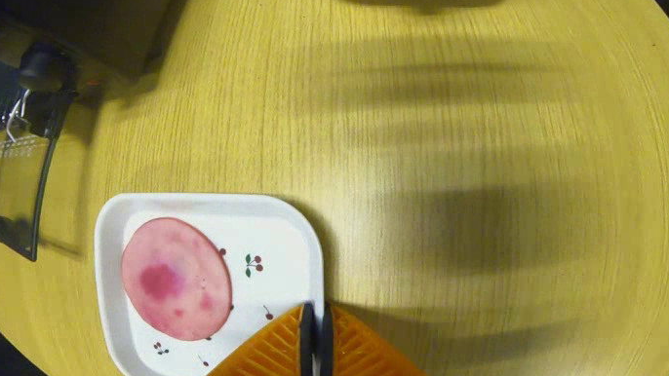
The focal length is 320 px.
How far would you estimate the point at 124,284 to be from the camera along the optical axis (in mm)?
170

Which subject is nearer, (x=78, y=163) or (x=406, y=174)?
(x=406, y=174)

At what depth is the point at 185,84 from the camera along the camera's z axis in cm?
19.0

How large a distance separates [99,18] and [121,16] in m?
0.020

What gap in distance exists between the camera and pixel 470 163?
5.77 inches

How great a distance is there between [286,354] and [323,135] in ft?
0.393

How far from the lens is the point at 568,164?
134mm

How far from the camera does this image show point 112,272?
16.8 centimetres

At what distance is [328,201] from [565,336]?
15.5cm

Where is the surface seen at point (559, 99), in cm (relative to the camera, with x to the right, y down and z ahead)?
(12.6, -5.6, 13.9)

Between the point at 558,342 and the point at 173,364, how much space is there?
228mm

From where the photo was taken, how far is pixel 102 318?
0.157m

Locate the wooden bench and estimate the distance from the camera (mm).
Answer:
(473, 165), 146 mm

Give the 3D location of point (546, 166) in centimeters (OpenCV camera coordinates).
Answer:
(10.8, -1.3, 13.7)

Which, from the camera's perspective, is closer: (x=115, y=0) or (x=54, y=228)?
(x=115, y=0)

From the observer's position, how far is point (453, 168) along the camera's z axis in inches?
5.83

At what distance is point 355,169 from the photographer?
15.8cm

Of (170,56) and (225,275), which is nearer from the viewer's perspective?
(225,275)
